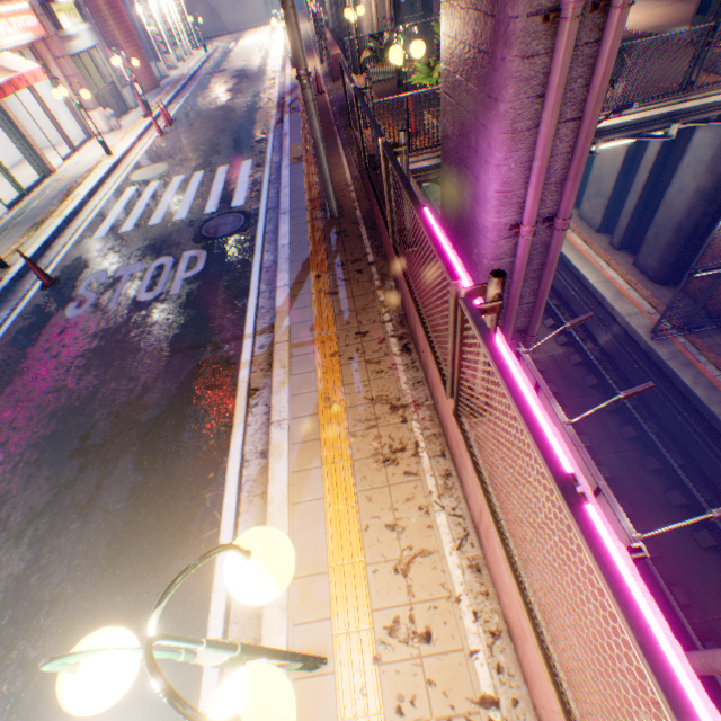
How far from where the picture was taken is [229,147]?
1261cm

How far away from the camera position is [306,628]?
299 cm

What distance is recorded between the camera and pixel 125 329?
256 inches

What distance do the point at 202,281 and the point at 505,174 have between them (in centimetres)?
570

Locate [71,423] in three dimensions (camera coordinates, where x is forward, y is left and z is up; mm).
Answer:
(5223, 4186, -906)

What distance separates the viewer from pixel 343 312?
5.52 m

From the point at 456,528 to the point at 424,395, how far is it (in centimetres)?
149

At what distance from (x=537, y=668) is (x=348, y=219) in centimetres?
721

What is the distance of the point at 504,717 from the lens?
2471mm

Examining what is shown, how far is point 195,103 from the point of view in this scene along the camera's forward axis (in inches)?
722

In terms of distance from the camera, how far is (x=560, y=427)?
4.33 m

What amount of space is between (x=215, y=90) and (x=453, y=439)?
24.0m

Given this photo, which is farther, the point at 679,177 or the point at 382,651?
the point at 679,177

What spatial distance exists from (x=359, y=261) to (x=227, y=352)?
2716 millimetres

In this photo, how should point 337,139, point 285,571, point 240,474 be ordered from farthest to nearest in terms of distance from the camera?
1. point 337,139
2. point 240,474
3. point 285,571

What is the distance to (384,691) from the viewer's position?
8.73ft

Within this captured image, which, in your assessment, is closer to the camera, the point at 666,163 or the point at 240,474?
the point at 240,474

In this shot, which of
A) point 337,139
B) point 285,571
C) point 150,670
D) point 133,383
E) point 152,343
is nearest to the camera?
point 150,670

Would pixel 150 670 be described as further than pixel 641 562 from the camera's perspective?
No

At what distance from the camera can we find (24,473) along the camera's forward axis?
4.76 metres

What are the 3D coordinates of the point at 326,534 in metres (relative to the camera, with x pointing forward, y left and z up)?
(3.45, 0.33, -1.66)

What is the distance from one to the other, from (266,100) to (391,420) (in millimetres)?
17850

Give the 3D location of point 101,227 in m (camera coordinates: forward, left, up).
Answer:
(9.78, 7.01, 3.62)
